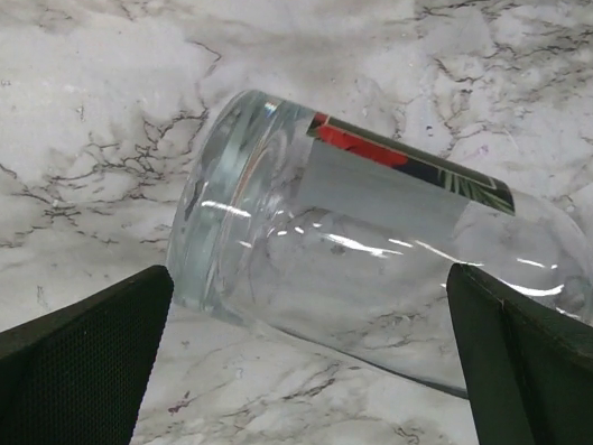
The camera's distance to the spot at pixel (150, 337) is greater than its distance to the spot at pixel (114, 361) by 2.2 cm.
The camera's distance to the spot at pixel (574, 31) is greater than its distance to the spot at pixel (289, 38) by 3.7 cm.
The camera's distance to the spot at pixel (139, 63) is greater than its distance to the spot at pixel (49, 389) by 14.1 cm.
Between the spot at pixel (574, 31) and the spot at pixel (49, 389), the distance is 32.1 cm.
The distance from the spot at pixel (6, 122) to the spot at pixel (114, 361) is 15.7 cm.
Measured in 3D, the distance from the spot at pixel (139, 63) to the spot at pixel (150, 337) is 14.4 cm.
